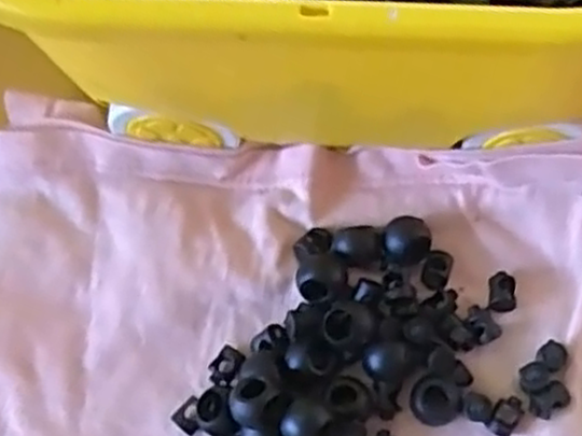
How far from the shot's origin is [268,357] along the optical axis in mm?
252

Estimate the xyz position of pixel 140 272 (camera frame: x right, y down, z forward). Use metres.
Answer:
(-0.047, 0.018, 0.267)

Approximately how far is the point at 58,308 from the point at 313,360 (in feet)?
0.28

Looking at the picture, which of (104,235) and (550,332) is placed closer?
(550,332)

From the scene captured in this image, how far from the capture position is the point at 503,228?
0.26 m

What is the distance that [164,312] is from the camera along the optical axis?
26.6cm

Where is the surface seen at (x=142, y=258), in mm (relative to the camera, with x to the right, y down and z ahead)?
(-46, 13, 268)

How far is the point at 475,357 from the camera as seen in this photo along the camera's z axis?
0.25 metres

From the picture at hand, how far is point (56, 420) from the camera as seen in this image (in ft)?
0.86

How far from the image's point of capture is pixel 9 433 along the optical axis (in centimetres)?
26.2

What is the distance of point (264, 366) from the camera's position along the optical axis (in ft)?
0.82

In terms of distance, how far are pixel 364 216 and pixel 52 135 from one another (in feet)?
0.34

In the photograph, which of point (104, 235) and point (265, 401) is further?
point (104, 235)

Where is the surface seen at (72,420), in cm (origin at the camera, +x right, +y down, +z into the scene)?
(-6.8, 6.4, 26.2)

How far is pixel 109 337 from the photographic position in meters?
0.27

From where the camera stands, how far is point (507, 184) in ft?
0.85

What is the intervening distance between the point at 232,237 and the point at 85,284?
50 millimetres

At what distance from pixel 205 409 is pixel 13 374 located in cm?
6.2

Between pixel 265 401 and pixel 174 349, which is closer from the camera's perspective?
pixel 265 401

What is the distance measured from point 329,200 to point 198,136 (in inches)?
1.80
